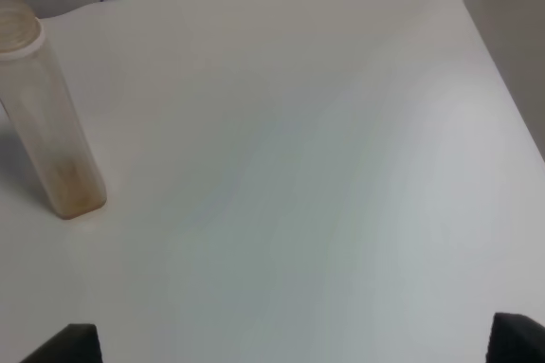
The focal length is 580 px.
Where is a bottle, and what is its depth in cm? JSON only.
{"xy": [20, 63], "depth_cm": 33.9}
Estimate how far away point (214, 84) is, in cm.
54.4
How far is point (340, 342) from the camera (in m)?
0.38
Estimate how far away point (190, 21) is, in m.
0.60
